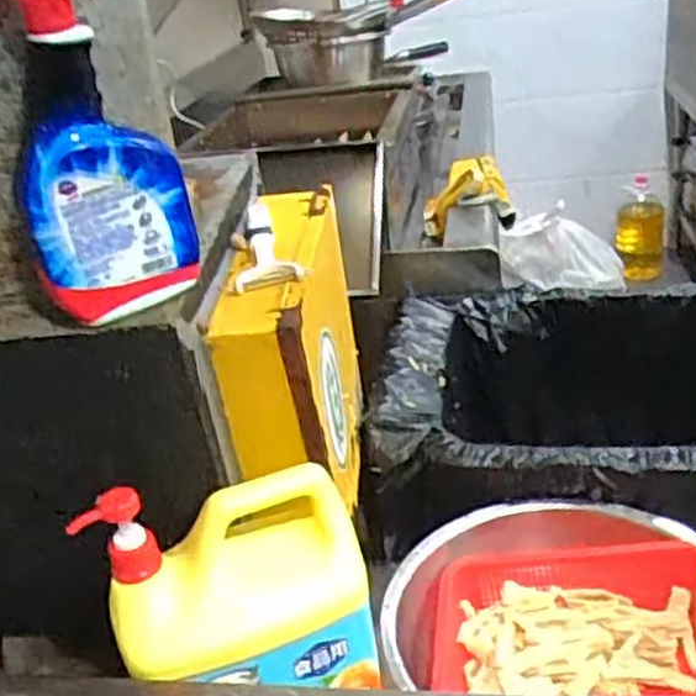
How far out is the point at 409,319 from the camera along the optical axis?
1.25m

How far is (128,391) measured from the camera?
72.7cm

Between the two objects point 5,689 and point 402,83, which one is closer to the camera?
point 5,689

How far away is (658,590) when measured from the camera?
0.86 meters

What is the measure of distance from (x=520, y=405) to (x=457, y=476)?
0.39 m

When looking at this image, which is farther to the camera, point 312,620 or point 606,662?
point 606,662

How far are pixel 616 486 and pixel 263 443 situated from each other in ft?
1.29

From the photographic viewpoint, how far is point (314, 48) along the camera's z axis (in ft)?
6.20

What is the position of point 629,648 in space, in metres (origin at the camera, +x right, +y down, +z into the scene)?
(0.265, 0.283, 0.813)

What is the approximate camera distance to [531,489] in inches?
36.82

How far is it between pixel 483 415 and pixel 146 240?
74.8cm

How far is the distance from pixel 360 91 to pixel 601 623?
1.35 metres

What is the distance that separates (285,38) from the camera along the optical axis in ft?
6.24

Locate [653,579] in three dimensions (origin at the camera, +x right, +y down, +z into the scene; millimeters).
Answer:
(304, 230, 859)

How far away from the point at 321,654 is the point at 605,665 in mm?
286

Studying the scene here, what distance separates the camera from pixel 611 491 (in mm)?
919

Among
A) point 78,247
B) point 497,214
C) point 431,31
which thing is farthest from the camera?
point 431,31

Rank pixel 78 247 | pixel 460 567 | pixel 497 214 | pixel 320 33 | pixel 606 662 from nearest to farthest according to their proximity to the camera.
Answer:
pixel 78 247 < pixel 606 662 < pixel 460 567 < pixel 497 214 < pixel 320 33

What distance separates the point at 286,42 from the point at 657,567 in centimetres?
144.5

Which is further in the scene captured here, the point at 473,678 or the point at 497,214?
the point at 497,214

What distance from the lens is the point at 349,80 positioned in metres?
1.98

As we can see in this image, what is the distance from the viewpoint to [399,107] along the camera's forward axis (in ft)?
6.10

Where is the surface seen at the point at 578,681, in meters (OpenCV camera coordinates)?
(0.210, 0.305, 0.788)
